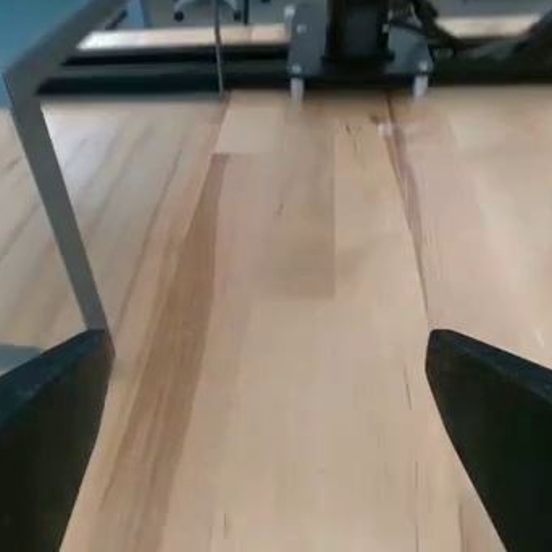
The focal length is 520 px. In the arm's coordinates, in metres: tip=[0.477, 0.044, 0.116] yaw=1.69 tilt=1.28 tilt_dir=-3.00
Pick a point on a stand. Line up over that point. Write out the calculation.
Stand: pixel (52, 181)
Spot straight below the gripper: below the picture
Gap right in the picture: about -0.072 m
Gap up in the picture: about 0.093 m
Picture right, in the arm's axes = (cos(yaw), sin(yaw)) = (cos(1.69), sin(1.69)) = (-0.119, 0.993)
Picture up, in the arm's axes = (-sin(yaw), cos(yaw)) = (-0.993, -0.119)
Move = gap right * picture right + gap up * picture up = -0.072 * (-0.119, 0.993) + 0.093 * (-0.993, -0.119) = (-0.084, -0.083) m
Target = tip + move = (0.477, 0.044) + (-0.084, -0.083) = (0.393, -0.039) m
Distance to move = sqrt((-0.084)^2 + (-0.083)^2) = 0.118 m
Lined up to begin with (within 0.02 m)? 0.118 >= 0.02, so no
